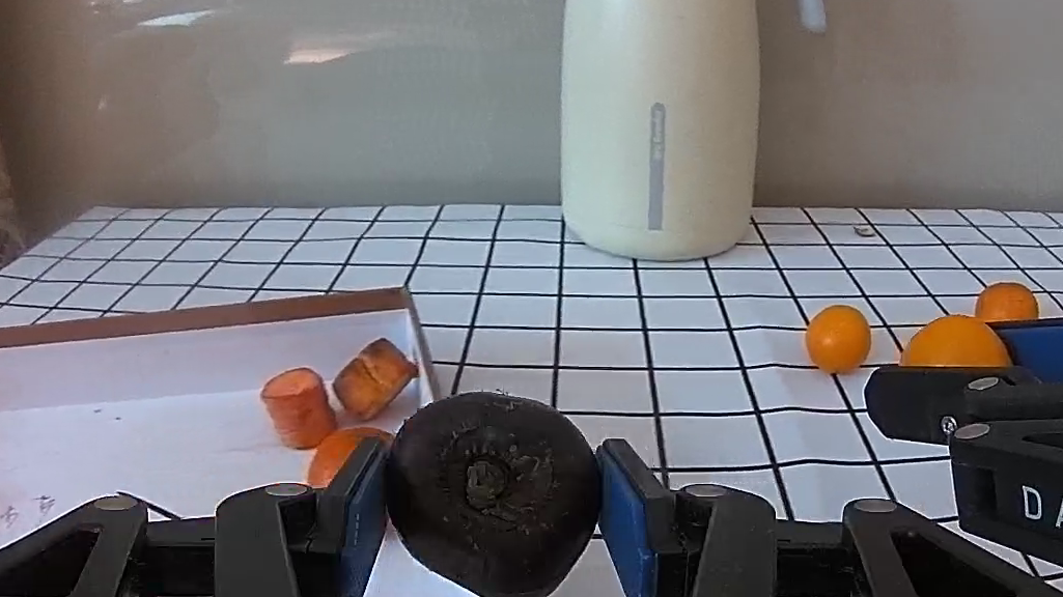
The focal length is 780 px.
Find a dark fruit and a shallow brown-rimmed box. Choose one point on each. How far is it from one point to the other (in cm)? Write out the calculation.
Dark fruit: pixel (493, 483), depth ≈ 13.4 cm
Shallow brown-rimmed box: pixel (20, 426), depth ≈ 32.7 cm
Gap in the image plane ≈ 23.7 cm
Depth gap = 32.7 - 13.4 = 19.3 cm
Straight-line distance = √(gap in the image plane² + depth gap²) = √(23.7² + 19.3²) = 30.6 cm
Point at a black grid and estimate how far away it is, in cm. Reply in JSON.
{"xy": [682, 361], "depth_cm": 38.4}
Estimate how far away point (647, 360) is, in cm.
38.8
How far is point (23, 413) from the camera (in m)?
0.337
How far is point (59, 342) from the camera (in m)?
0.336
